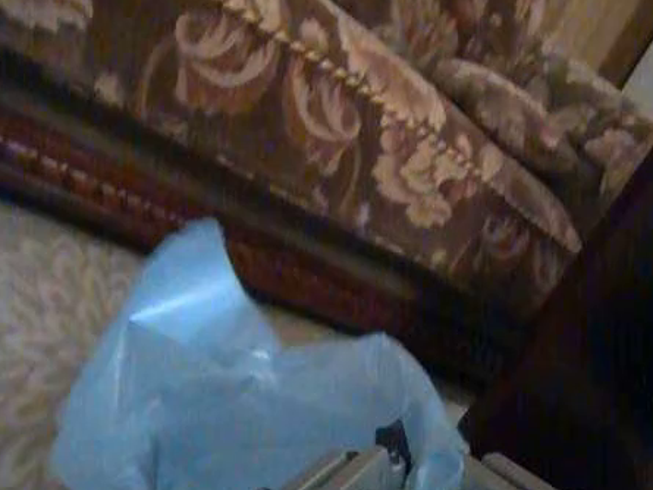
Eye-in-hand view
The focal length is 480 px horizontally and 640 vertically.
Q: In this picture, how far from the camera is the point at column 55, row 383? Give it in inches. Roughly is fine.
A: About 28 in
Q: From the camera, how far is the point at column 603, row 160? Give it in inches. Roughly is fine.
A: About 46 in
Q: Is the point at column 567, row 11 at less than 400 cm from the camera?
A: Yes
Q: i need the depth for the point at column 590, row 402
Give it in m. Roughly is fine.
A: About 0.59 m
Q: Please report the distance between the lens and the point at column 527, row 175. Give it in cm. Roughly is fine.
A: About 105 cm
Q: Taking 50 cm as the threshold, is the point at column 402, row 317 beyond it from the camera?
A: Yes
